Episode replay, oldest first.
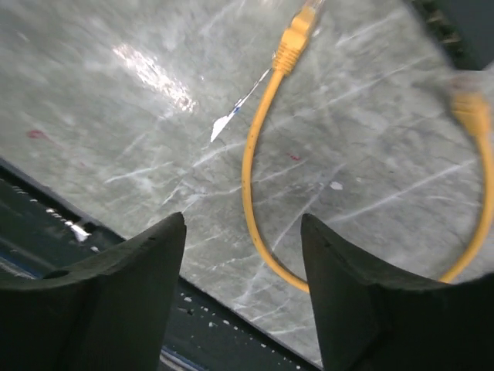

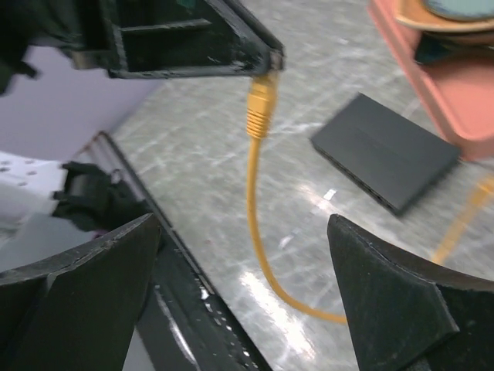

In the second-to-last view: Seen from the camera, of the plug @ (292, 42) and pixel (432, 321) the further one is the plug @ (292, 42).
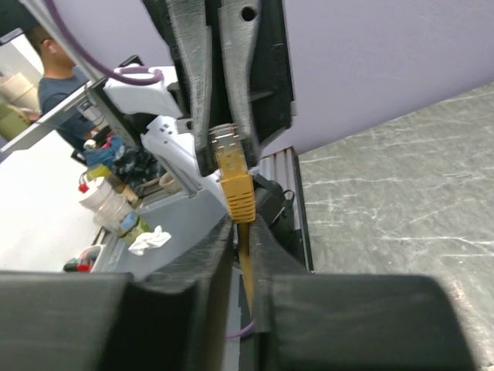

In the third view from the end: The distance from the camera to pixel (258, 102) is 18.8 cm.
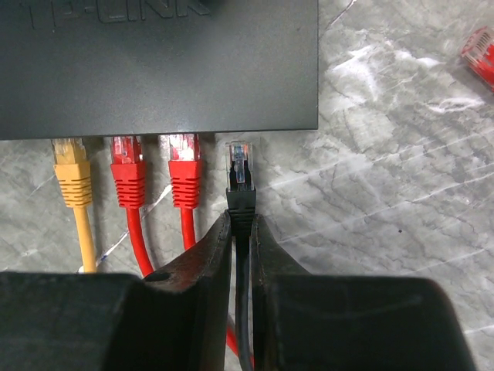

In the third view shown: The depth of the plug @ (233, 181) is 12.4 cm.
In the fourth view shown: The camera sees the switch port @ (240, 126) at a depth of 12.0 cm.
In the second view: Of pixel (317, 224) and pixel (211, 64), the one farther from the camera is pixel (317, 224).
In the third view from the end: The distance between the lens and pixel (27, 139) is 64.5 cm.
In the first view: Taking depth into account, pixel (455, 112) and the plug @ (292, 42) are 10.7 cm apart.
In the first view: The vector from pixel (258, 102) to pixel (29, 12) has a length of 14.2 cm.
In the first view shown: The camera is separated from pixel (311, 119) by 19.1 cm.
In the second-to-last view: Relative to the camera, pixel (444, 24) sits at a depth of 59.7 cm.
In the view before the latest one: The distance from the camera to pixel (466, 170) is 50.5 cm.
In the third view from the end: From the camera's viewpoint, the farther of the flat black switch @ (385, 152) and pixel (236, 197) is pixel (236, 197).
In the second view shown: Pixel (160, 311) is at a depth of 44.1 cm.
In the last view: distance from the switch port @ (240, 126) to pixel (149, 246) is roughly 8.6 cm
